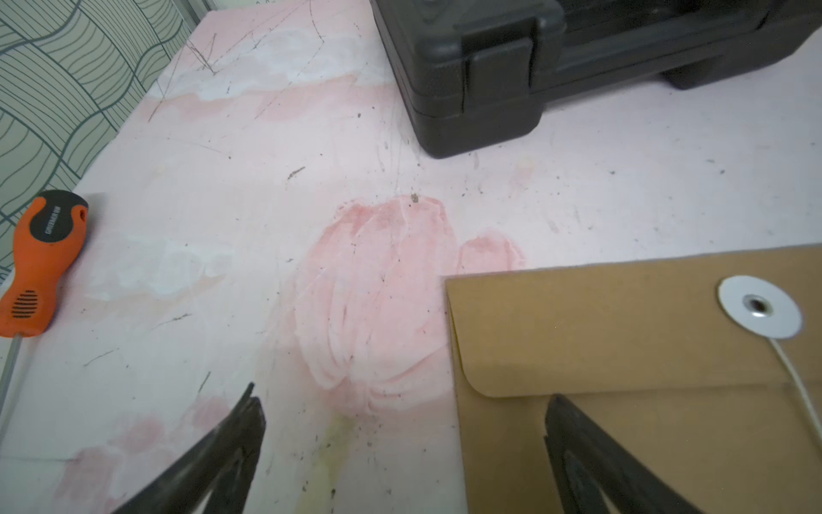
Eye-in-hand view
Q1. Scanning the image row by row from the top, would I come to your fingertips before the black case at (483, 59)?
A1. No.

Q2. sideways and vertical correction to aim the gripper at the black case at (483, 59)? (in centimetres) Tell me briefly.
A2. You'd go 3.6 cm right and 10.1 cm up.

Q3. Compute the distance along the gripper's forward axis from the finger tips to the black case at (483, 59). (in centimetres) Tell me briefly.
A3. 9.2 cm in the pointing direction.

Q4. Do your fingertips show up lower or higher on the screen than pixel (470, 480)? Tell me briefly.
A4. The fingertips are higher in the frame.

